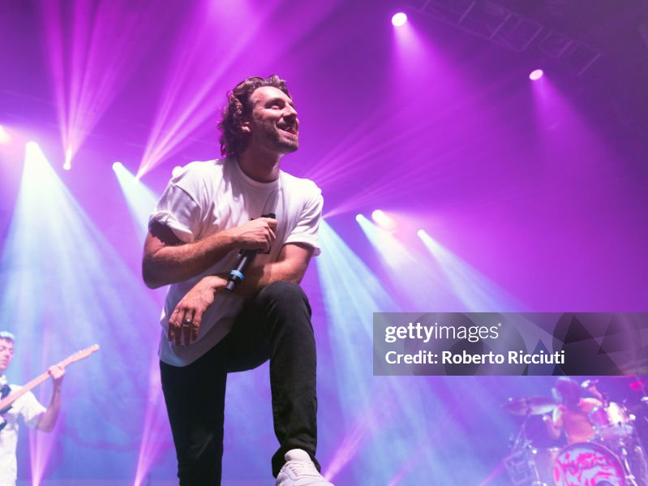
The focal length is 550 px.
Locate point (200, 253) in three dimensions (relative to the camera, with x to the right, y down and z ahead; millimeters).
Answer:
(-332, 28, 1470)

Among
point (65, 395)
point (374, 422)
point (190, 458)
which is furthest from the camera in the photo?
point (374, 422)

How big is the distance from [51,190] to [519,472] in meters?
5.90

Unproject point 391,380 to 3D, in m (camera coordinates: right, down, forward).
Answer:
(0.84, 1.73, 6.99)

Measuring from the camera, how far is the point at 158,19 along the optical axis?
5.33 metres

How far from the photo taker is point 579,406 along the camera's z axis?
5.94m

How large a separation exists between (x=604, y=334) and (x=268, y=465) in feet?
12.6

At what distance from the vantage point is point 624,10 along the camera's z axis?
576 centimetres

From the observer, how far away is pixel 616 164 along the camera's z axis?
6.73m

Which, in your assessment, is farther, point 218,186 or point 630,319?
point 630,319

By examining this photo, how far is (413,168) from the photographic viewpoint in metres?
6.88

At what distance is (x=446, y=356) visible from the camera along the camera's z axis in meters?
5.96

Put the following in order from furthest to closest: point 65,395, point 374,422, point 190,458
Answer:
point 374,422, point 65,395, point 190,458

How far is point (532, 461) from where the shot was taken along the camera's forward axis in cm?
587

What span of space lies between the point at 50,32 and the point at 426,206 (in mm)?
4707

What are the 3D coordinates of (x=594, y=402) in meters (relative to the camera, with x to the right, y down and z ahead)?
(2.81, 1.66, 5.90)

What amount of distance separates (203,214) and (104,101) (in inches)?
182

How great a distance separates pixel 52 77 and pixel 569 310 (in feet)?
20.4

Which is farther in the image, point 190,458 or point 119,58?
point 119,58

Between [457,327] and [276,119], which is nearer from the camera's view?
[276,119]

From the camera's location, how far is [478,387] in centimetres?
741

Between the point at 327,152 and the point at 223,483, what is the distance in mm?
4017

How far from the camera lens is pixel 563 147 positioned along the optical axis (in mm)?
6839
